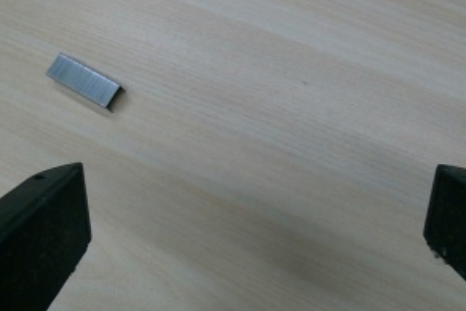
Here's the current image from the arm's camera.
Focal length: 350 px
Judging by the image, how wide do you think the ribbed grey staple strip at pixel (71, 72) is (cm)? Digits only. 1.2
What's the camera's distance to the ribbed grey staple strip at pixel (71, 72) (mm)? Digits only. 160
